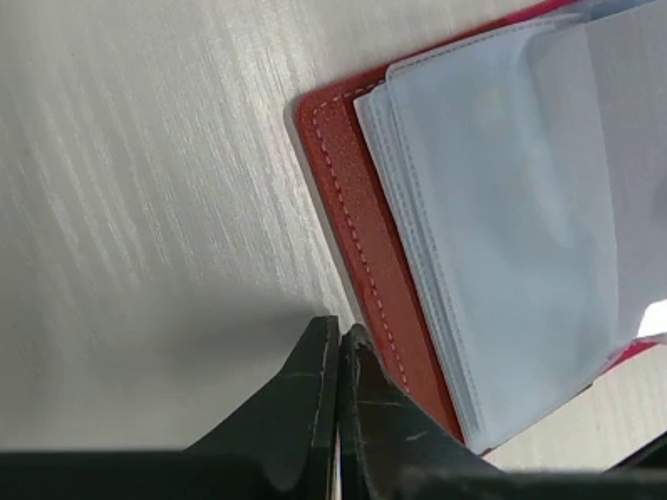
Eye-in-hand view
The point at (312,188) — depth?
~14.6 centimetres.
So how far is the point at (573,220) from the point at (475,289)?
~3.1 centimetres.
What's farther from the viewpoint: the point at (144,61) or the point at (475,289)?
The point at (475,289).
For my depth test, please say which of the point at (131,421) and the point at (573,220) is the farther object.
The point at (573,220).
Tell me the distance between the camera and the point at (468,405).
~16.3 centimetres.
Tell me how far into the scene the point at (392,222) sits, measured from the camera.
~15.0 centimetres.
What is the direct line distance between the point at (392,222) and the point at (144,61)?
~6.3 centimetres.
